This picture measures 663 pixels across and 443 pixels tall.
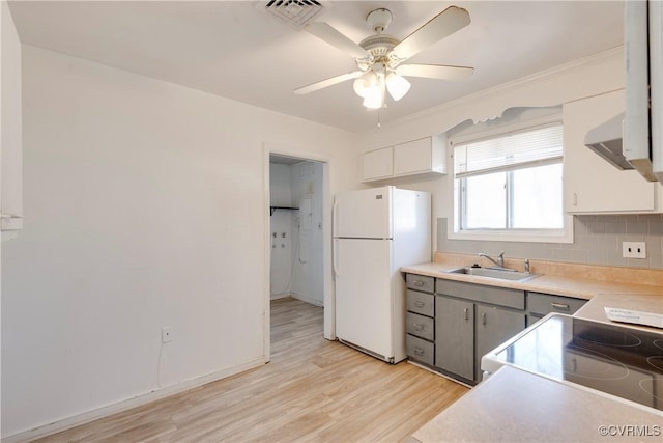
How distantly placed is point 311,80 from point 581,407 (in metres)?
2.30

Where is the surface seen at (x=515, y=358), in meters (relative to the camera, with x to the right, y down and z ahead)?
(0.56, 0.42, 0.94)

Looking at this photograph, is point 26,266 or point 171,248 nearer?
point 26,266

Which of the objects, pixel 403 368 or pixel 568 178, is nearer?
pixel 568 178

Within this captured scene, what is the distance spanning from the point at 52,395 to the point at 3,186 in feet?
5.76

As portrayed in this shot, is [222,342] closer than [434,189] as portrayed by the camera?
Yes

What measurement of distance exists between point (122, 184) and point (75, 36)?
0.90m

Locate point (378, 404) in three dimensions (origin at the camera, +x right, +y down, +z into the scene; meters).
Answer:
(0.34, 1.31, 2.21)

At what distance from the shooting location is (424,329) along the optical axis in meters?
2.72

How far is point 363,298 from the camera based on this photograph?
3047 mm

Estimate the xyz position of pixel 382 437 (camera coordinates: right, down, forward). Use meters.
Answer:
(0.31, 1.31, 1.86)

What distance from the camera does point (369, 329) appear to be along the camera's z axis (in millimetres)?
2992

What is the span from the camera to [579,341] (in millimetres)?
1090

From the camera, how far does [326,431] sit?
6.32 feet

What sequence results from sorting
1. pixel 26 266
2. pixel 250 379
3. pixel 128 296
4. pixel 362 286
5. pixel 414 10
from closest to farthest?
pixel 414 10 → pixel 26 266 → pixel 128 296 → pixel 250 379 → pixel 362 286

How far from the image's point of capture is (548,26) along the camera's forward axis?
5.60ft

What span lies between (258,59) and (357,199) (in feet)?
5.08

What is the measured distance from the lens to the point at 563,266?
93.3 inches

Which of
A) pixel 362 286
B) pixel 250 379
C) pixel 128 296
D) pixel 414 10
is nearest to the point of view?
pixel 414 10

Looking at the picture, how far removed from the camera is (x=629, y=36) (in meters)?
0.47

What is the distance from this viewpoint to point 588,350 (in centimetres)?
102

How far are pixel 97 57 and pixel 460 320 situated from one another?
10.5 feet

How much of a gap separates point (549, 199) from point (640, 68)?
2459 mm
